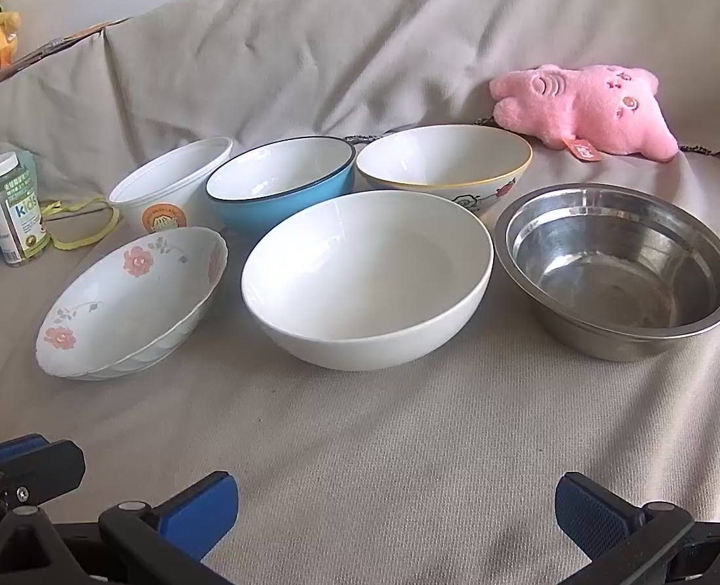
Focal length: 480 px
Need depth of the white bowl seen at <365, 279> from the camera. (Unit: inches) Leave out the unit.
14.8
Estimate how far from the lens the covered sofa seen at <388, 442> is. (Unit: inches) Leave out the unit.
10.8
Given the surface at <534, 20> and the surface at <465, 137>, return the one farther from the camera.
surface at <534, 20>
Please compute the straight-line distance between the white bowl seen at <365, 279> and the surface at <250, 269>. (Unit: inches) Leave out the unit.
3.7
